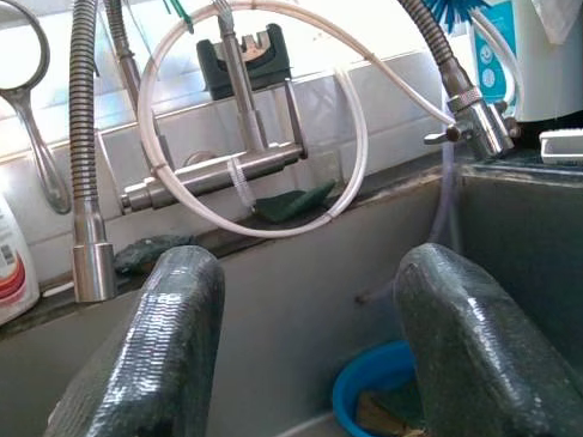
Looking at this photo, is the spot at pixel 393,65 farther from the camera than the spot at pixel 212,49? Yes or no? yes
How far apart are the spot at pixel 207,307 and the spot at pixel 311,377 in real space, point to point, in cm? 44
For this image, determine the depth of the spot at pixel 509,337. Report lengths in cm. 7
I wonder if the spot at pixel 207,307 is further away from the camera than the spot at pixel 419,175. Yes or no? no
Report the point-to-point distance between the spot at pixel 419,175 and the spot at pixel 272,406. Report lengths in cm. 29
